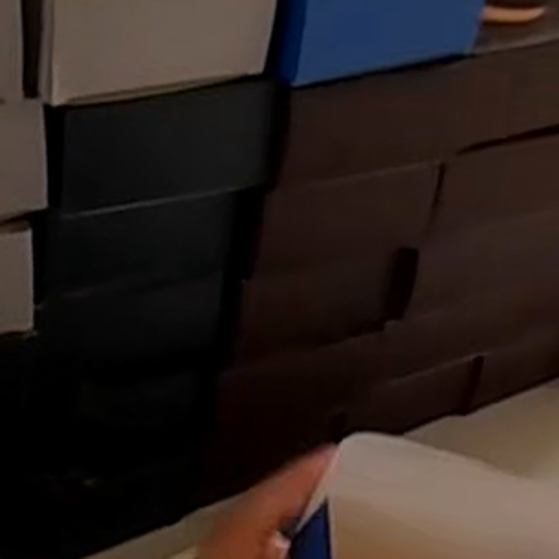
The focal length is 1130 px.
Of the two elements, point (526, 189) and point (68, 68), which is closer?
point (68, 68)

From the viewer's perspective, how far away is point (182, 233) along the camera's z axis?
1.507 ft

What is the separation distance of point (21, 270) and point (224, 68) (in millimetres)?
103

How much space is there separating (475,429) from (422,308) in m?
0.108

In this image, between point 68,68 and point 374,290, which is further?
point 374,290

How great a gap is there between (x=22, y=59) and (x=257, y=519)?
162 mm

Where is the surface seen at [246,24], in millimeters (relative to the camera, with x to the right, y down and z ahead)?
(-11, -89, 391)

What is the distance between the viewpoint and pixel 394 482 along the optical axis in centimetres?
34.8

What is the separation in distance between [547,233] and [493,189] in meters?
0.058

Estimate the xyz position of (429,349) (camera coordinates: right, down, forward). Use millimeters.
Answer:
(72, 33, 561)

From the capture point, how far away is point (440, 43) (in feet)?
1.431

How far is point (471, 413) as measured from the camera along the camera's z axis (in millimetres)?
619

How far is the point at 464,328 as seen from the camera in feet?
1.860

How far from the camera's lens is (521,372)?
633 mm

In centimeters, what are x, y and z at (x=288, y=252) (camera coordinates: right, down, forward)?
(0.3, -1.1, 46.0)

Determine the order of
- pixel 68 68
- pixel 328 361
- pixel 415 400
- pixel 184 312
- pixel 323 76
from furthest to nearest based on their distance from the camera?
pixel 415 400
pixel 328 361
pixel 184 312
pixel 323 76
pixel 68 68

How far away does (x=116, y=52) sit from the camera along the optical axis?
0.366m

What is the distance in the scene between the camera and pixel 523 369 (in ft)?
2.075

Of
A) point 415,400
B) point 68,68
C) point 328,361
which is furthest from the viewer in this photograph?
point 415,400

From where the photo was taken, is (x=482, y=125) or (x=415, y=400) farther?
(x=415, y=400)

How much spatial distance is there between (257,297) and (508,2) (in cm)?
17.0

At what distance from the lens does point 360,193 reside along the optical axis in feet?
1.522

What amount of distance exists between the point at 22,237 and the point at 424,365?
24.3cm
